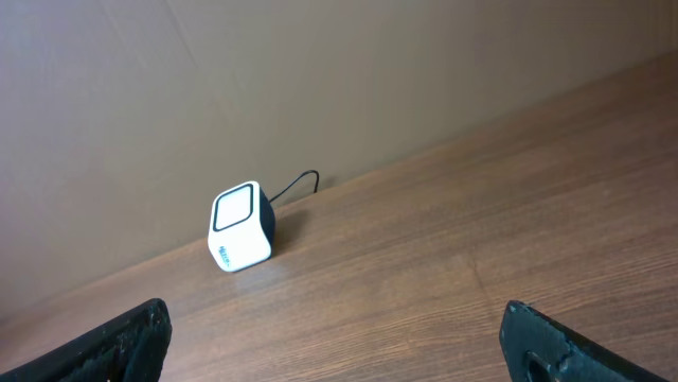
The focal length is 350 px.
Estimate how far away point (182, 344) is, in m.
0.42
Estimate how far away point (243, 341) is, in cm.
38.3
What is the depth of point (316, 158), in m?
0.65
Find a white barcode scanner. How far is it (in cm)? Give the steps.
Location: (244, 216)
Edge pixels: (208, 240), (273, 213)
Apparent span = sqrt((273 - 208)**2 + (240 - 213)**2) = 70 px
Physical span ~ 10.8 cm
Depth = focal length * physical span / apparent span = 350 * 10.8 / 70 = 54.0 cm
